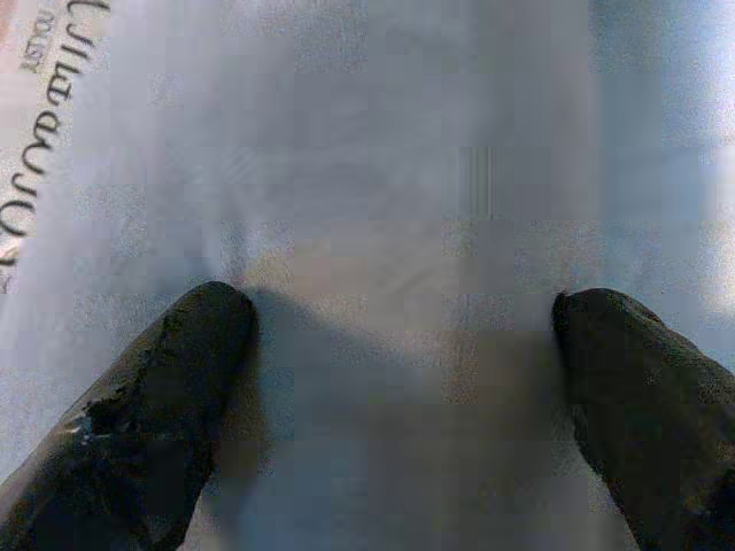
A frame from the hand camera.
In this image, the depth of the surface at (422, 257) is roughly 9.6 centimeters.
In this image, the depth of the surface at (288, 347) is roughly 9.7 centimeters.
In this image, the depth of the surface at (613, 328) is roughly 8.3 centimeters.
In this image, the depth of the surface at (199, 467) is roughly 7.3 centimeters.
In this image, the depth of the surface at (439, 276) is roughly 9.5 centimeters.
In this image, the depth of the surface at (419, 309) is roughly 9.5 centimeters.
